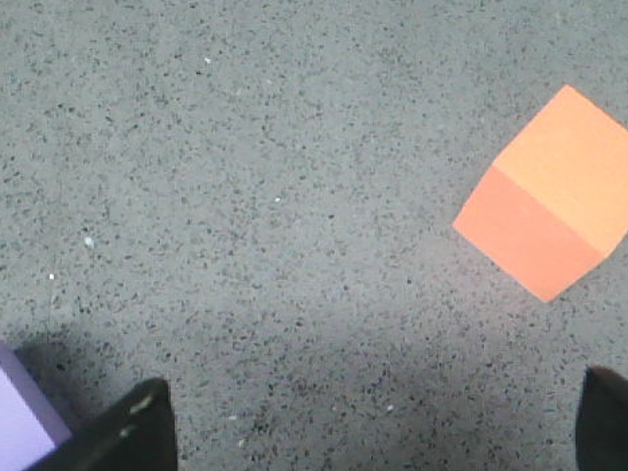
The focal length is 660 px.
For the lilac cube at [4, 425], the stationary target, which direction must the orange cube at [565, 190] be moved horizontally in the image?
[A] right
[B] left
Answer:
[B]
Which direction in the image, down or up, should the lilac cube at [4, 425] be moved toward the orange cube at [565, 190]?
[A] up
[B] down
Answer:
[A]
